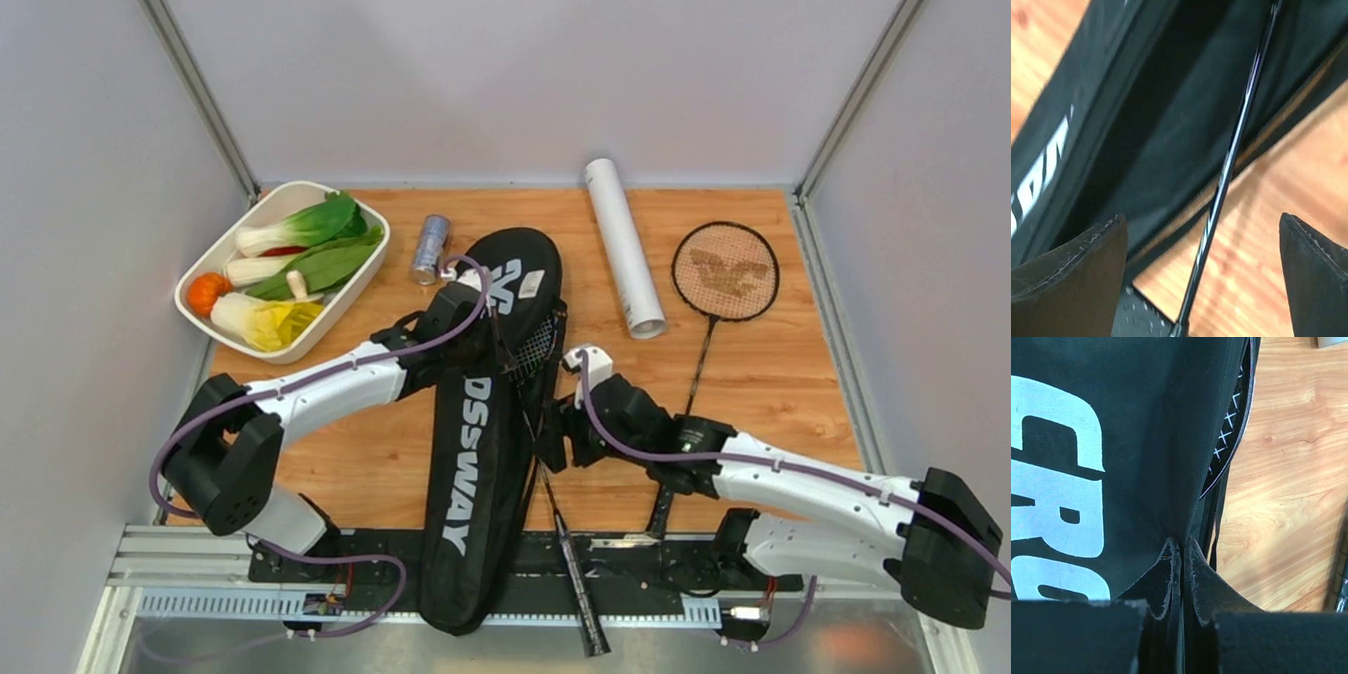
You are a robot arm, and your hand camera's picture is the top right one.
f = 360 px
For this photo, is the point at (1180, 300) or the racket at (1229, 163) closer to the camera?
The racket at (1229, 163).
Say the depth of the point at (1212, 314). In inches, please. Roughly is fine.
10 in.
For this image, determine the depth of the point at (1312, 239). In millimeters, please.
104 mm.
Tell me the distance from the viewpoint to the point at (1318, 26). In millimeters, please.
197 mm.
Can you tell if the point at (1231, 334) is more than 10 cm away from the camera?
Yes.
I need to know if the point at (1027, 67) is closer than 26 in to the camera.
Yes.
